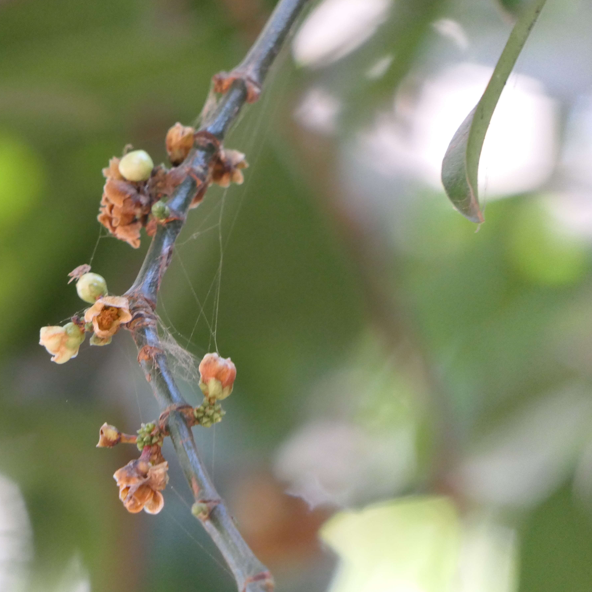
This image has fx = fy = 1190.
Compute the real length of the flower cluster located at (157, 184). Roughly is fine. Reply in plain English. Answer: It's about 16mm long.
